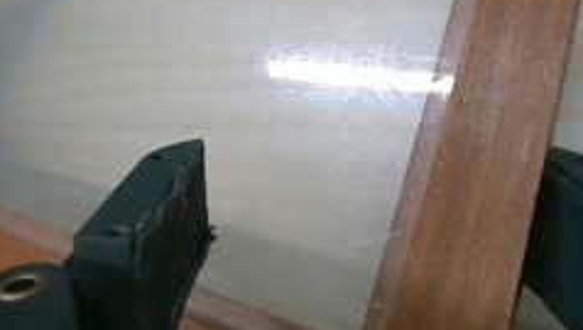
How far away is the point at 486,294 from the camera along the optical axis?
3.01 inches

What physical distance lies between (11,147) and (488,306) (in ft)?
0.687

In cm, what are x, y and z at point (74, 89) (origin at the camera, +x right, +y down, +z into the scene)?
(-8.8, -3.1, 22.0)

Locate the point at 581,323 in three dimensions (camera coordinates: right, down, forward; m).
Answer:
(0.041, 0.022, 0.073)

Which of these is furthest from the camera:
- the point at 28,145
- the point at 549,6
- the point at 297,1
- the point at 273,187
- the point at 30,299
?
the point at 28,145

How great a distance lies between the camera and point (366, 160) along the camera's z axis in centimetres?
15.3

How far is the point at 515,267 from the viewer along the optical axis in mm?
76

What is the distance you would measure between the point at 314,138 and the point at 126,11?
4.44 inches

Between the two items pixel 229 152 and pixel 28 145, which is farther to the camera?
pixel 28 145

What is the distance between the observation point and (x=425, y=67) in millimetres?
154

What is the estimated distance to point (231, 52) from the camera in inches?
7.45

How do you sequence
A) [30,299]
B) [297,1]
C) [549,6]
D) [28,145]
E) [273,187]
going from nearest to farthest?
[30,299] < [549,6] < [273,187] < [297,1] < [28,145]

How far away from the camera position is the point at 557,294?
0.259 ft

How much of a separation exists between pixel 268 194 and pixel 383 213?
1.47 inches

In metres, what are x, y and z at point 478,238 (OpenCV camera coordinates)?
(0.028, 0.011, 0.079)

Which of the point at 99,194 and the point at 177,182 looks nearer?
the point at 177,182

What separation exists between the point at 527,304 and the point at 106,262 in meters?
0.092

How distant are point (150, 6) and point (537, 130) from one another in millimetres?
177

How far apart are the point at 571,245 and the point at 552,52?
0.102ft

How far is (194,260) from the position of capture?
90mm

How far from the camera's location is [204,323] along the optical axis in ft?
0.319

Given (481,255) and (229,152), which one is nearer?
(481,255)

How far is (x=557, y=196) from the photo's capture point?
0.077 meters
